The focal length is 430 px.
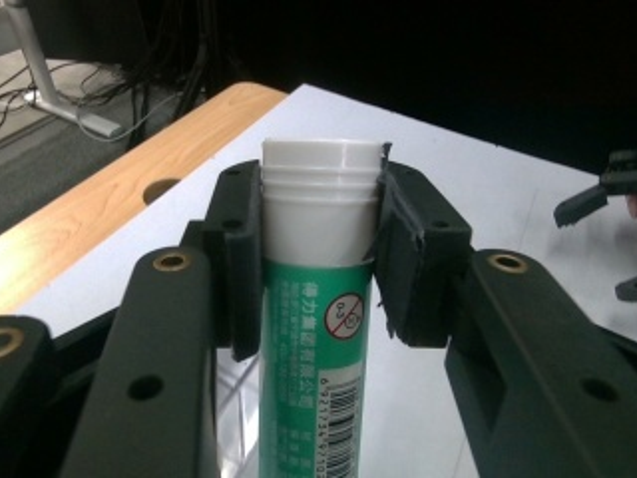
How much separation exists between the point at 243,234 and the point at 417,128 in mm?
472

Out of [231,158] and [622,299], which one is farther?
[231,158]

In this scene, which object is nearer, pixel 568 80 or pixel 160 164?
pixel 160 164

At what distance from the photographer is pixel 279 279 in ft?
0.336

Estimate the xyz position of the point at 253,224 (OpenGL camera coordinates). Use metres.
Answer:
(-0.013, 0.003, -0.084)

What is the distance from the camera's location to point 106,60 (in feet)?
5.428

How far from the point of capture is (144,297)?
0.067m

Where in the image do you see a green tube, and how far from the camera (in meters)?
[317,299], 0.101 meters

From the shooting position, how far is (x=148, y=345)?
0.058 meters

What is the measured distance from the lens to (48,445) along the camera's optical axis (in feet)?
0.201

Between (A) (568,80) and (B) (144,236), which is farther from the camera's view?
(A) (568,80)

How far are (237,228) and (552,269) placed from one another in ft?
1.156

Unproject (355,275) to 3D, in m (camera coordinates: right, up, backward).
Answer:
(0.009, -0.009, -0.104)

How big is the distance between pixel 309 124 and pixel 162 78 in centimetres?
152.8

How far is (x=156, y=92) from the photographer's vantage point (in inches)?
69.72

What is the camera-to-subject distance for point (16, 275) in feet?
1.093

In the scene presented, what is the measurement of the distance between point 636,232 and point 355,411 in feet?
1.360

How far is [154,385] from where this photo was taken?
54 millimetres
